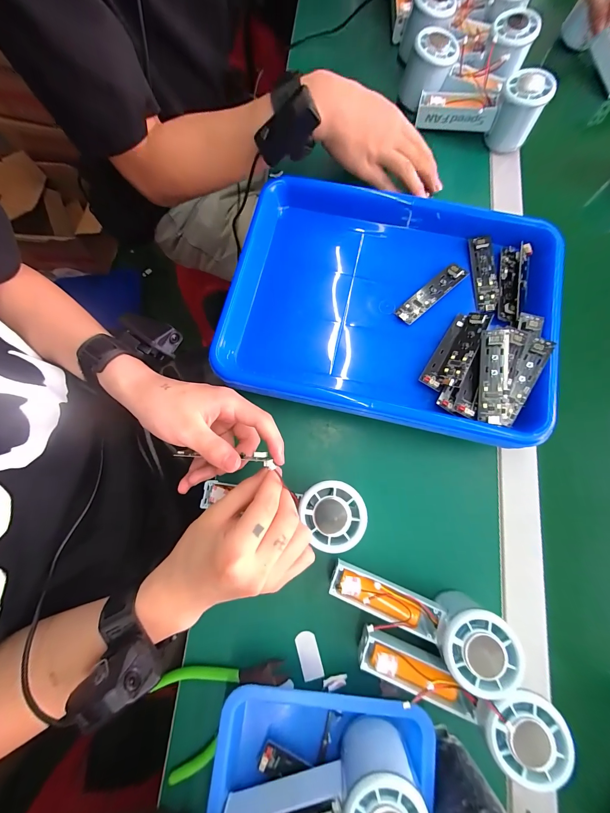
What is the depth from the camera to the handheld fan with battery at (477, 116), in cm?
38.5
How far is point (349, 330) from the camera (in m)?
0.298
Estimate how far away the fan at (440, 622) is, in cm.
26.5
